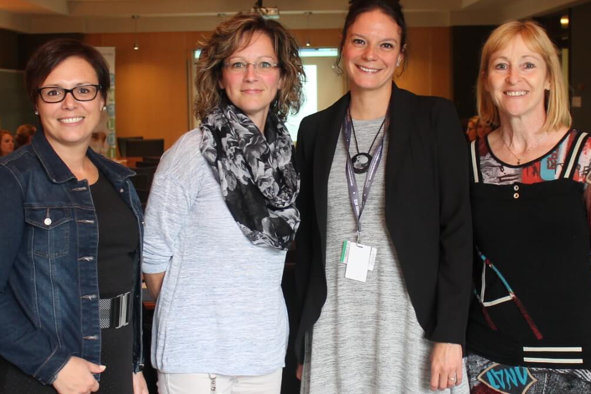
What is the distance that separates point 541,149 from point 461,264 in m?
0.33

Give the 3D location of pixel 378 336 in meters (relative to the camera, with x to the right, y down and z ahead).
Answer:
(0.20, 0.34, 2.14)

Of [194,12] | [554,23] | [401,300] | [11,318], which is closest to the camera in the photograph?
[11,318]

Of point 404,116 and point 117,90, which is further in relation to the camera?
point 117,90

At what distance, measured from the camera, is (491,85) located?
212 cm

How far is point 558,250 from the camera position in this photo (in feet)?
6.62

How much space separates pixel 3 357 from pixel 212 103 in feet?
2.47

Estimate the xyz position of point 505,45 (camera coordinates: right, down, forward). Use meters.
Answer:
(0.49, -0.35, 2.08)

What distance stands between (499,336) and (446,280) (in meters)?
0.19

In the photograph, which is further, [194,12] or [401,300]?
[194,12]

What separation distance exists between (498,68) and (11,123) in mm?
14162

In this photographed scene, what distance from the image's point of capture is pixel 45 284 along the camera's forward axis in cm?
182

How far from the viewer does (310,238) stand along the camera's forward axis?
2195 mm

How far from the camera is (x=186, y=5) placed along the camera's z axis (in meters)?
16.6

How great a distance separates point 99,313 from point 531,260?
3.22 ft

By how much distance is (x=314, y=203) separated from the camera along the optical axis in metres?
2.17

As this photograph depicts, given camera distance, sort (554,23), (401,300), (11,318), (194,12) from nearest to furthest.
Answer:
(11,318), (401,300), (554,23), (194,12)

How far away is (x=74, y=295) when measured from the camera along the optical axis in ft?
6.05

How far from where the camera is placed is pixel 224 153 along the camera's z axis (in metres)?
2.01

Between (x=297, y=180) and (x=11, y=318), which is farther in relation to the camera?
(x=297, y=180)

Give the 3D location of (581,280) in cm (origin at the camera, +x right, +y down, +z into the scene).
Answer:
(66, 19, 203)

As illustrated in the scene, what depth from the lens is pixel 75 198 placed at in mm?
1856

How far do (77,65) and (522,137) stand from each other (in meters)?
1.04
